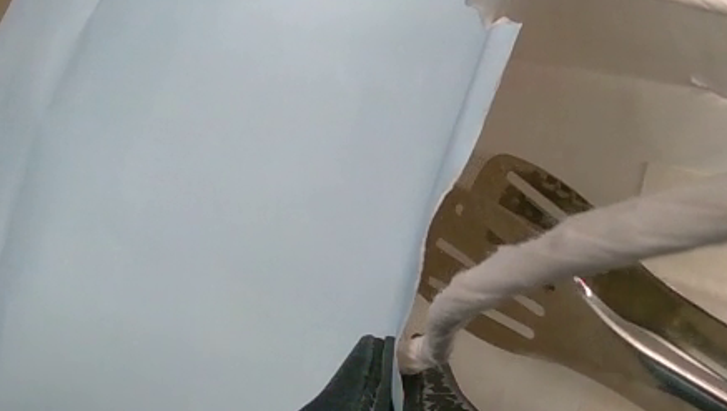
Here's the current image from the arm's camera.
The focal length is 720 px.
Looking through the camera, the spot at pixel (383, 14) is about 7.5 in away.
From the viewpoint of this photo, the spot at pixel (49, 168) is 9.3 in away.
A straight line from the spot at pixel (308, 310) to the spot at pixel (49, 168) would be 4.3 in long.
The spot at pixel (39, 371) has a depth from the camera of 8.7 in.
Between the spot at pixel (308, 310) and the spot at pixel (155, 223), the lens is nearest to the spot at pixel (308, 310).
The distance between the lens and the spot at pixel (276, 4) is 8.3 in.
